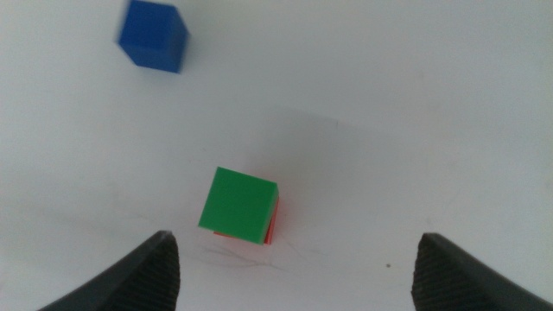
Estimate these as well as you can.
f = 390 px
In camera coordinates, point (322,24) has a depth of 46 cm.
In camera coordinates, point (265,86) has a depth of 44 cm.
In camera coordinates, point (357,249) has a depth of 40 cm.
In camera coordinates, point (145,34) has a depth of 40 cm.
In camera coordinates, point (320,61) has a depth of 45 cm.
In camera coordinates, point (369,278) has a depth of 39 cm.
